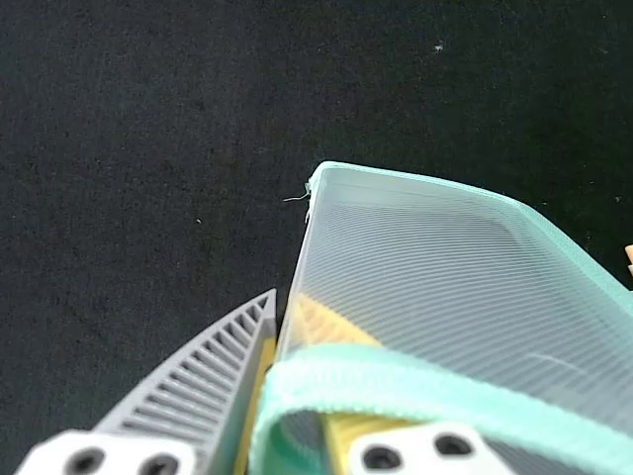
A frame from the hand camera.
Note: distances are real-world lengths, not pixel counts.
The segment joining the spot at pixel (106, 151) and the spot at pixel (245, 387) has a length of 22.4 cm.
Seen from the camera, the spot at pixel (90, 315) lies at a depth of 27.0 cm.
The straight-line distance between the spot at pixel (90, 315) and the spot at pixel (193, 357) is 19.8 cm.
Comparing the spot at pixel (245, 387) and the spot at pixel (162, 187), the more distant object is the spot at pixel (162, 187).
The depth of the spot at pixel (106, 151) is 27.5 cm.
